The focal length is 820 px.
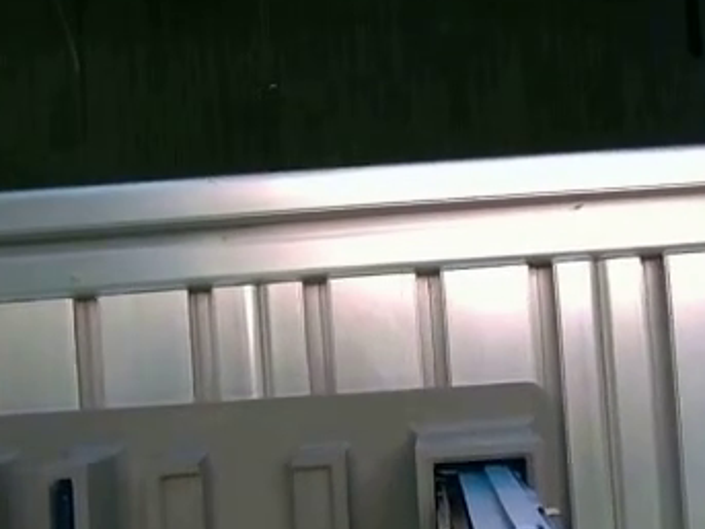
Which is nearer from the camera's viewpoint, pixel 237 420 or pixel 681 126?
pixel 237 420

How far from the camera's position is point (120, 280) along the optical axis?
0.295 meters

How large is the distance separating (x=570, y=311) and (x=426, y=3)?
92.7 cm

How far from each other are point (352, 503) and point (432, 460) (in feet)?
0.154

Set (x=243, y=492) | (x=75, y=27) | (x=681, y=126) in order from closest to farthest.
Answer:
1. (x=243, y=492)
2. (x=681, y=126)
3. (x=75, y=27)

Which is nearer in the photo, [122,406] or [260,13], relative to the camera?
[122,406]

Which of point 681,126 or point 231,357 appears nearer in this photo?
point 231,357

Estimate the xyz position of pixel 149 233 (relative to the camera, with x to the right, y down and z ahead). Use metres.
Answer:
(-0.070, -0.010, 0.296)

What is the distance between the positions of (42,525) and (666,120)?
1.011m

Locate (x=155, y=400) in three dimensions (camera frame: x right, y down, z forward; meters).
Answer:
(-0.067, 0.047, 0.289)

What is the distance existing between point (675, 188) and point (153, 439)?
0.657ft

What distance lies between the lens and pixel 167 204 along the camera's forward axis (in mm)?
295

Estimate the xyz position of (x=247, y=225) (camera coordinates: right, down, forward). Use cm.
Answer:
(-3.6, -1.3, 29.3)

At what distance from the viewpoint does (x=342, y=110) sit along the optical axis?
44.24 inches

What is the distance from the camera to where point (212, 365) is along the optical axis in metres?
0.289

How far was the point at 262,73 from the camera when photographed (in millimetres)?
1138

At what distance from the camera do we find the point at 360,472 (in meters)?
0.272

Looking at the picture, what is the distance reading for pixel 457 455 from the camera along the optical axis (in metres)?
0.235

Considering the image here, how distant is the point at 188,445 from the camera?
279 mm

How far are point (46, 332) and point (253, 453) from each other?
8.4cm

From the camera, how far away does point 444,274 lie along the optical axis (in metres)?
0.285

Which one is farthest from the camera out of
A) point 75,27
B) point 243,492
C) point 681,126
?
point 75,27

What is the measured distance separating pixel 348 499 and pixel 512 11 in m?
0.974
